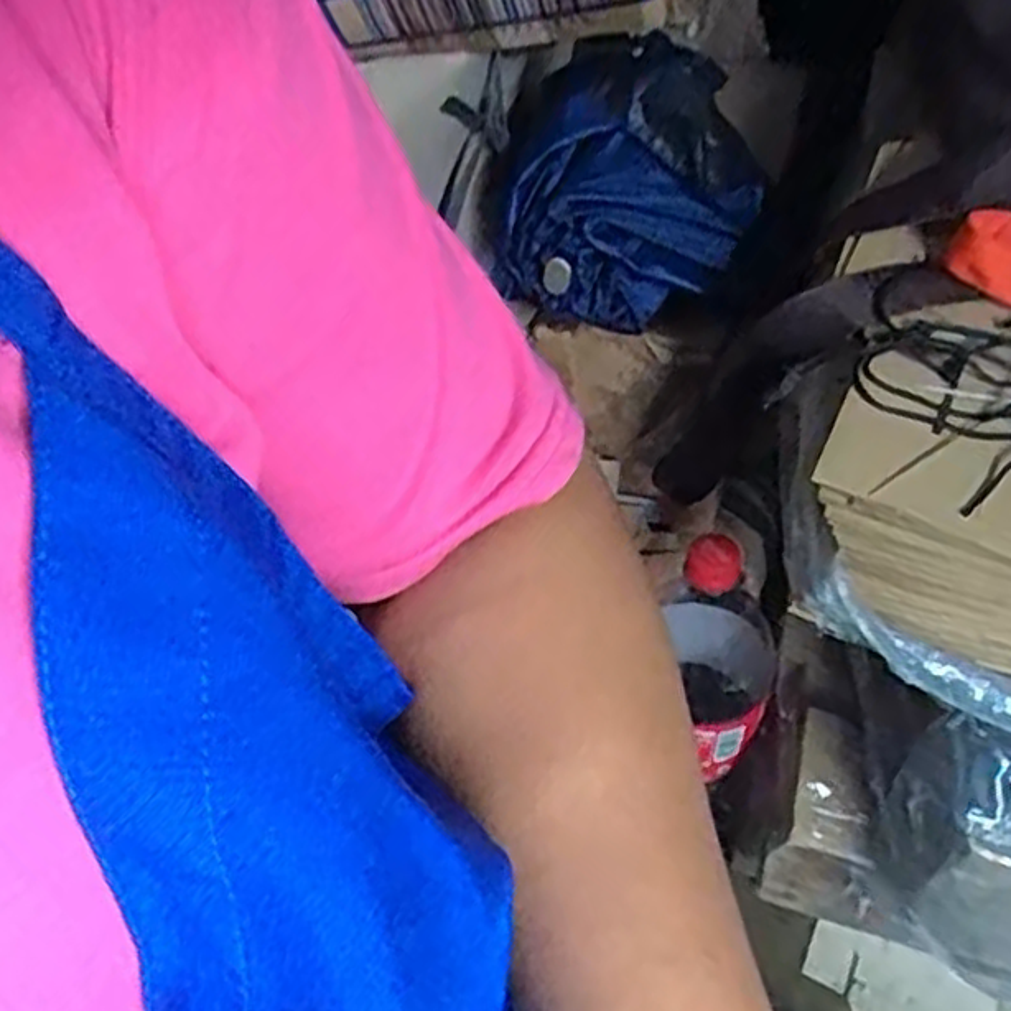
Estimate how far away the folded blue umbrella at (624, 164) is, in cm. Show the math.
Opposite edges: (631, 38), (631, 333)
Actual span ≈ 16.2 cm
Span in pixels = 333 - 38 = 295 px
Focal length ≈ 1020 px
Distance from the camera = focal length × actual span / span in pixels = 1020 × 16.2 / 295 = 56.0 cm
